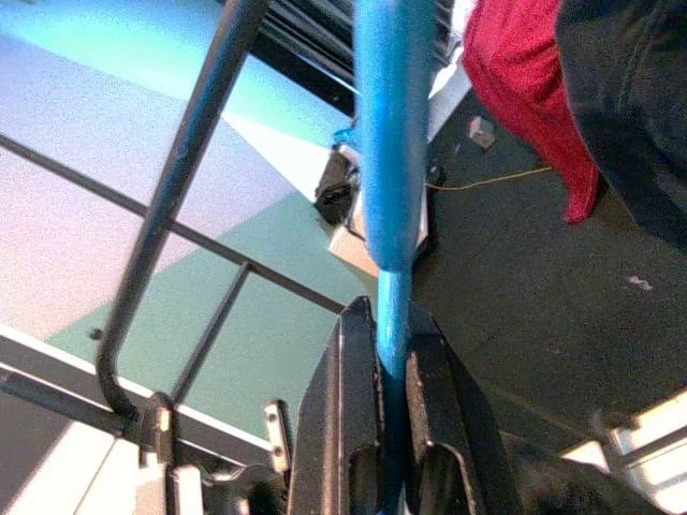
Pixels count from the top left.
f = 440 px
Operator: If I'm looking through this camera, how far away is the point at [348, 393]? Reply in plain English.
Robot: The point at [348, 393] is at a depth of 71 mm.
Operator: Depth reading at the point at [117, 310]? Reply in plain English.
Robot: Along the camera's viewing axis, the point at [117, 310] is 352 mm out.
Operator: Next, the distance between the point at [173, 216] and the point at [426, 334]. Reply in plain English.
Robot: The direct distance between the point at [173, 216] and the point at [426, 334] works out to 261 mm.
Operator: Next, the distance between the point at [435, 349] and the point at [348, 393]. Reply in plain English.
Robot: The real-world distance between the point at [435, 349] and the point at [348, 393] is approximately 19 mm.
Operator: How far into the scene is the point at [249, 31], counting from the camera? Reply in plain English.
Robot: In camera coordinates, the point at [249, 31] has a depth of 226 mm.
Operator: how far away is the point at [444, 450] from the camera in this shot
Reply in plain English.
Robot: The estimated depth of the point at [444, 450] from the camera is 64 mm.
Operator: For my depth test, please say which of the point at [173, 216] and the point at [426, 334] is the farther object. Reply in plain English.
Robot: Of the point at [173, 216] and the point at [426, 334], the more distant from the viewpoint is the point at [173, 216].
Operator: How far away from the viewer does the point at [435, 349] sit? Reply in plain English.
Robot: The range from the camera to the point at [435, 349] is 80 mm.
